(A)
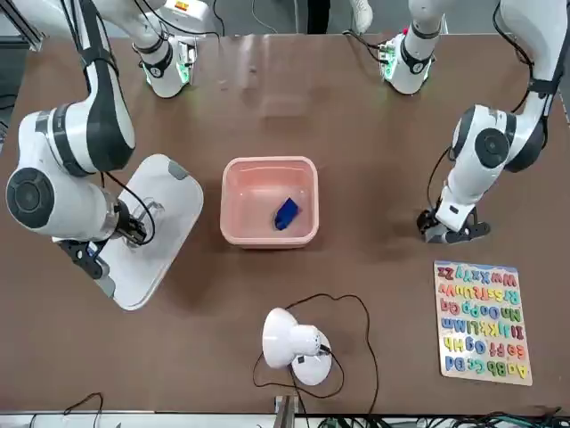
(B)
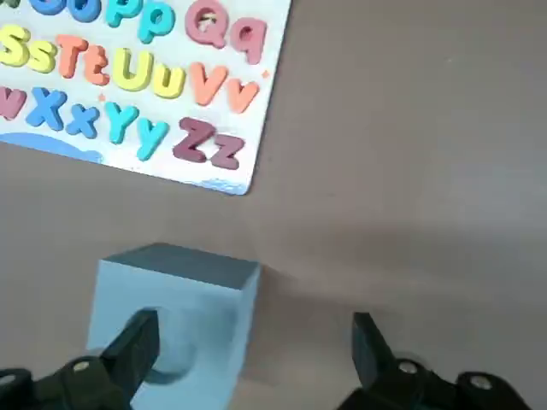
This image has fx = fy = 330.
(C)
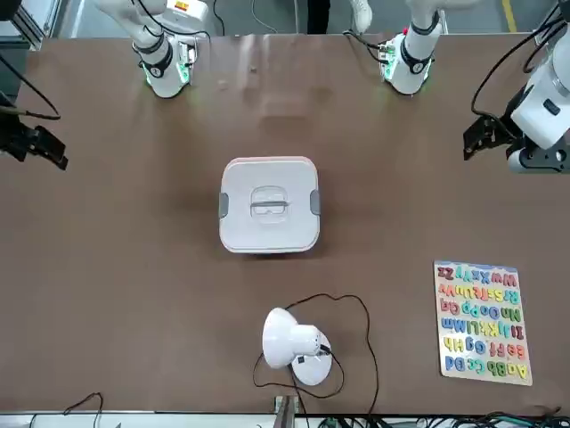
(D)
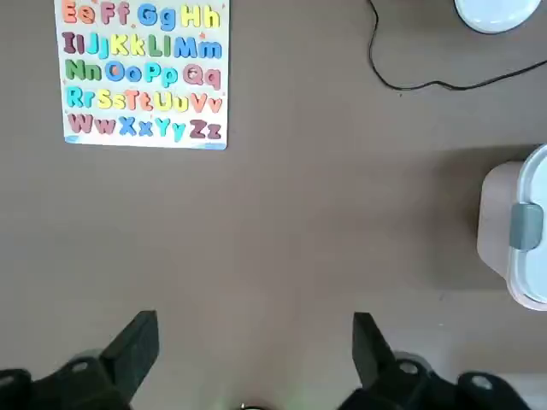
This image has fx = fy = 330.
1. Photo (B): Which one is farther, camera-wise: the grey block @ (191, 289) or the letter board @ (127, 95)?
letter board
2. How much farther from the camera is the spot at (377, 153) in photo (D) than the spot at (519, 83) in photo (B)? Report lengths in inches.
13.6
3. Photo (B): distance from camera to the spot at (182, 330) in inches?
7.9
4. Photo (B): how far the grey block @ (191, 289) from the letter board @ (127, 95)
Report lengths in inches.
6.9
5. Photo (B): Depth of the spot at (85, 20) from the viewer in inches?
10.6
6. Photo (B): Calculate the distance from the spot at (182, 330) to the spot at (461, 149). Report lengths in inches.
9.4
